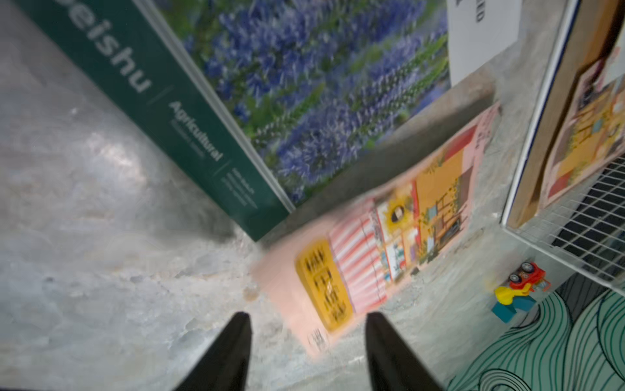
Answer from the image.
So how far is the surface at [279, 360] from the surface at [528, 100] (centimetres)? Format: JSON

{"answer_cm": 26.6}

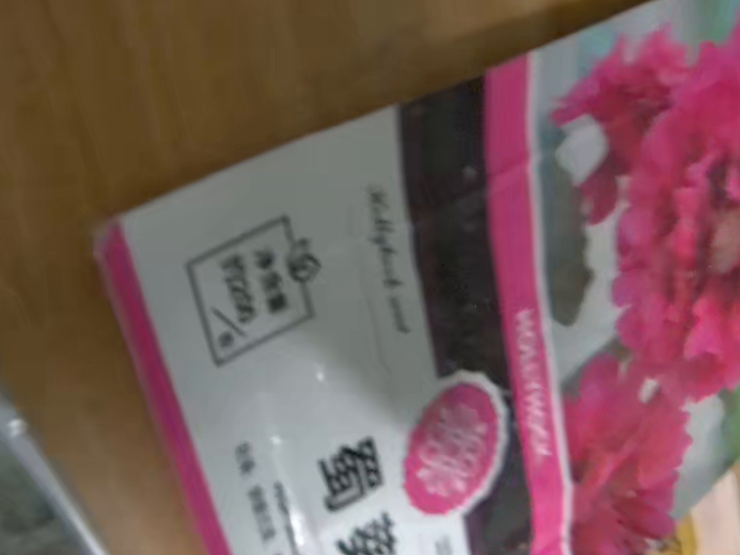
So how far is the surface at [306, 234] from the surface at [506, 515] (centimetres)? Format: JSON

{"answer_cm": 8.1}

